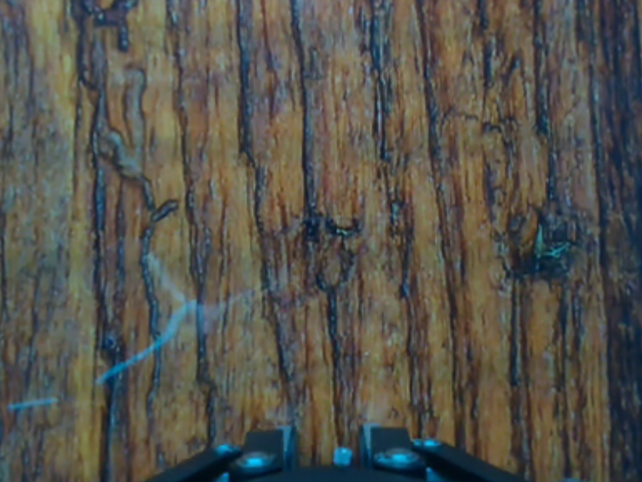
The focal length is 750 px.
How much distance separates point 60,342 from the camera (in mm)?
263

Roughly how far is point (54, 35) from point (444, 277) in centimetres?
15.9

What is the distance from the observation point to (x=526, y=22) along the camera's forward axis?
0.265 meters

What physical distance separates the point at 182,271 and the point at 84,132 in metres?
0.058

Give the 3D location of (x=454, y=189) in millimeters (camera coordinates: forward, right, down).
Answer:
(265, 47, -18)

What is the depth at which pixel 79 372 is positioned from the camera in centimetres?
26.3

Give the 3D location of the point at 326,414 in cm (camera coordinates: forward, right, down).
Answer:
(26.4, 0.2, 6.1)

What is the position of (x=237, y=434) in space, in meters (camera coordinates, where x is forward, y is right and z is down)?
(0.264, -0.029, 0.067)

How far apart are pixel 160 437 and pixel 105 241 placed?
71mm

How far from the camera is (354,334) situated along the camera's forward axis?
0.264m

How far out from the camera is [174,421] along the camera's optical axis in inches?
10.37

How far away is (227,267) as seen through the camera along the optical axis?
0.264 metres

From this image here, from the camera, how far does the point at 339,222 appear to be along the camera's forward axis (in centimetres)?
26.4

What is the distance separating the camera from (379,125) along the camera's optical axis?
26.4cm

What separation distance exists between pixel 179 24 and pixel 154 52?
13 millimetres

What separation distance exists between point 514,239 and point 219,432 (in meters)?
0.124

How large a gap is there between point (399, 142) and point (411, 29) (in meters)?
0.040

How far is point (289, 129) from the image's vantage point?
26.4cm
